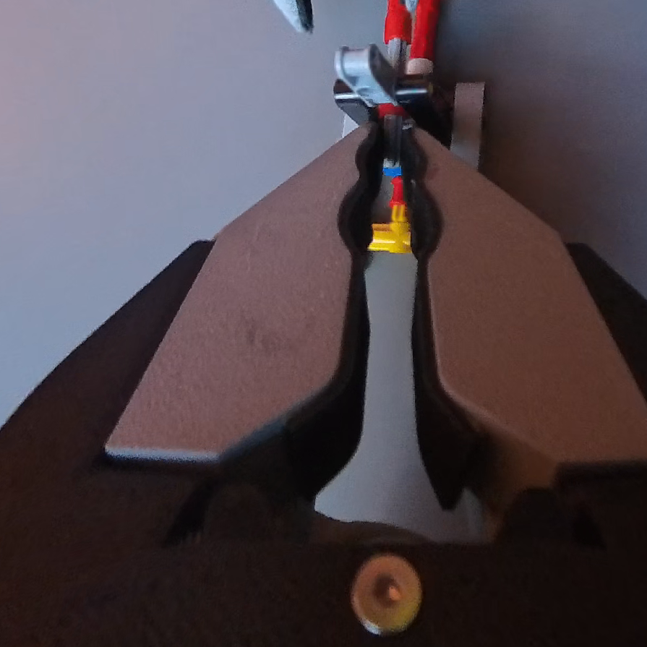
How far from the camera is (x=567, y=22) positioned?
0.144 metres

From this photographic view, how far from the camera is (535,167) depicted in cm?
14.6

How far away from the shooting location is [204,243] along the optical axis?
0.098 metres

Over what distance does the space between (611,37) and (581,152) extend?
35 mm

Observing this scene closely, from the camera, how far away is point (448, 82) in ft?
0.512

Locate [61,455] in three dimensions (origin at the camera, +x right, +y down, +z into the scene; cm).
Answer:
(-2.8, 1.3, 7.4)

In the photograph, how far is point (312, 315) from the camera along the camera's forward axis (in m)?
0.085

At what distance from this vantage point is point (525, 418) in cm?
7.1

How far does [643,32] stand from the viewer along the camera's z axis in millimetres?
136

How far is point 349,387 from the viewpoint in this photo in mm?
78

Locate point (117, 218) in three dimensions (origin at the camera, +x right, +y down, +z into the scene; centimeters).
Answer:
(-6.6, -3.7, 19.6)

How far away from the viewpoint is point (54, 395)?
79mm

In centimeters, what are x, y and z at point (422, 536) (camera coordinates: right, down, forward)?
(2.5, 4.8, 15.3)
